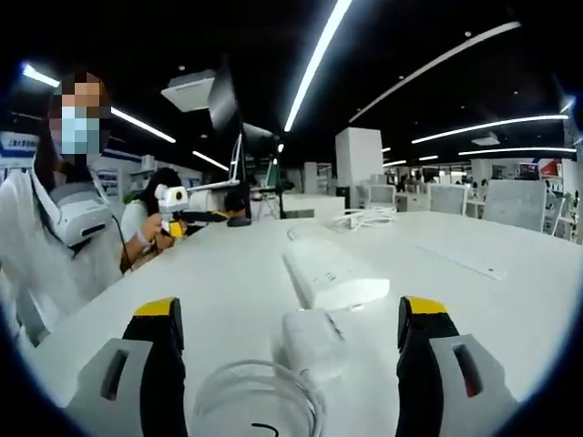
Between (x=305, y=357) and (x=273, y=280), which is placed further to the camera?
(x=273, y=280)

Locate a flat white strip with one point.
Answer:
[465, 259]

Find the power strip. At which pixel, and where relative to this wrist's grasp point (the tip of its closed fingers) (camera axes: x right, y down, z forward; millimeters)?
(332, 271), offset (36, 4, 79)

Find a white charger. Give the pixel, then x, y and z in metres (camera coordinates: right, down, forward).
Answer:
(310,344), at (0.011, 0.073, 0.094)

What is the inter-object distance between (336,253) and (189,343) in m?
0.219

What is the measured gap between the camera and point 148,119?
2.850 metres

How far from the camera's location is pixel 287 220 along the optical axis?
783 millimetres

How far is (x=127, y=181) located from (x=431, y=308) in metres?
5.932

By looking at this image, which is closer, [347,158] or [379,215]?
[379,215]

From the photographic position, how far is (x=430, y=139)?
3884 millimetres

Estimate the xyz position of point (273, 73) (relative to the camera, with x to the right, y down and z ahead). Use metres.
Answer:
(-0.269, -2.325, 2.446)

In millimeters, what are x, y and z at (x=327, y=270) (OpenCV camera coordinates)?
(42, 60, 211)

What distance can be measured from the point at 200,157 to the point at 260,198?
4.363 metres

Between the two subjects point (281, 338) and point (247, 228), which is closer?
point (281, 338)

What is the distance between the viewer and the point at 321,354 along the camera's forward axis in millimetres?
86

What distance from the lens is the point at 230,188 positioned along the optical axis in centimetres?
97.1

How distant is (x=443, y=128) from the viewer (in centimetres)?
320.1

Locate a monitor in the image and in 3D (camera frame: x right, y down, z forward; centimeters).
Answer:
(223,102), at (-36.5, -63.4, 87.1)

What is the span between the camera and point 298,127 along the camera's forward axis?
16.174ft

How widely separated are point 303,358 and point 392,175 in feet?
17.948

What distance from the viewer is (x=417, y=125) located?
11.580 feet
